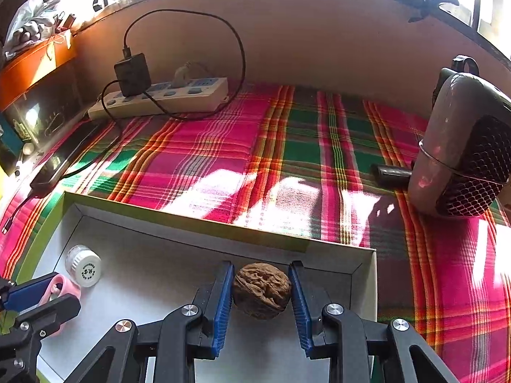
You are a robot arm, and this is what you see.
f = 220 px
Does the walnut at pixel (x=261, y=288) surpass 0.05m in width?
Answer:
No
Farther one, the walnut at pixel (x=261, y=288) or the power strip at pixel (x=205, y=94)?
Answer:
The power strip
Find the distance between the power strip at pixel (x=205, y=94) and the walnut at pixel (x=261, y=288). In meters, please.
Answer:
Around 0.251m
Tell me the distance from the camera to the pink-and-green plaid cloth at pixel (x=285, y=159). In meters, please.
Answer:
Around 0.206m
